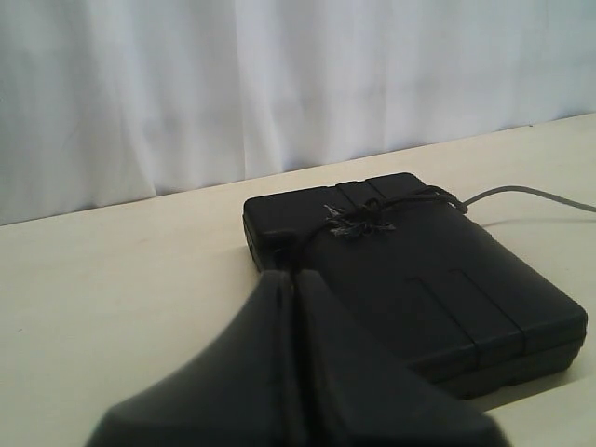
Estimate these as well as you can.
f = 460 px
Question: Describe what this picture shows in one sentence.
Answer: A flat black case-like object with a dark cord lying over it rests on a pale tabletop in front of a white curtain, with dark gripper parts at the bottom of the view.

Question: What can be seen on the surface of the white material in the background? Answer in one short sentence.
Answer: It has soft vertical folds.

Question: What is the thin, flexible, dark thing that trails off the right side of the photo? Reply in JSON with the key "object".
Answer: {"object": "cord"}

Question: Tell me the distance from the viewpoint to the case near column 438, row 280.
Answer: Roughly 38.3 cm.

Question: Can you tell how far the spot at column 318, row 152 is from the camera?
Answer: Roughly 77.4 cm.

Question: Which one is less deep in the scene, the spot at column 312, row 385 or the spot at column 433, row 304?
Answer: The spot at column 312, row 385.

